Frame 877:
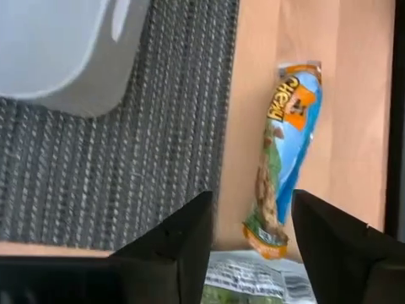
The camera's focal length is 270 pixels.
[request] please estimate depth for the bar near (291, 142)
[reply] about 17.8 cm
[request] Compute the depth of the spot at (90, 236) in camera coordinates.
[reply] about 18.9 cm
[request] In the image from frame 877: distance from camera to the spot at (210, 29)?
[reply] about 20.4 cm
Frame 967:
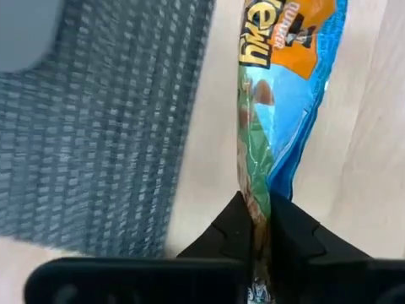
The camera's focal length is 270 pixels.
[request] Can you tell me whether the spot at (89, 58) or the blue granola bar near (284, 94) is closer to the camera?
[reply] the blue granola bar near (284, 94)
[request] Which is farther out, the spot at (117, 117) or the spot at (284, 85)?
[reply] the spot at (117, 117)
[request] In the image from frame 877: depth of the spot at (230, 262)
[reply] about 18.4 cm
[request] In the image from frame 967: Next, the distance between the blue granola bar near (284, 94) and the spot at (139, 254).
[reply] about 11.9 cm
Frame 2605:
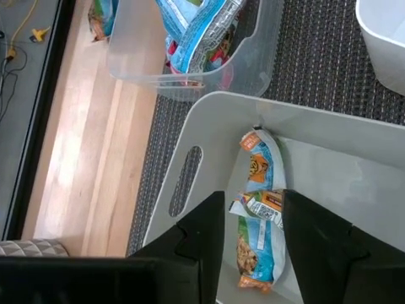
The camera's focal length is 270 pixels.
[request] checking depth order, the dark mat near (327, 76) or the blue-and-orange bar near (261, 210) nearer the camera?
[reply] the blue-and-orange bar
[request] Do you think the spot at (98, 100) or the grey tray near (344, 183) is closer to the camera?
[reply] the grey tray near (344, 183)
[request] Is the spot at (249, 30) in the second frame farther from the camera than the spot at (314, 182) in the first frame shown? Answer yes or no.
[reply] no
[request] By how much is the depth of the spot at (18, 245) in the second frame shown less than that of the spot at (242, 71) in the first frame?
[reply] 4.5 cm
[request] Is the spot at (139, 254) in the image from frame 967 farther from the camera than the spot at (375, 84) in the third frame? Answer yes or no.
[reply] no
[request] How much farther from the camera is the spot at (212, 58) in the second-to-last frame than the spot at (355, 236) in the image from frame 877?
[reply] 7.6 cm
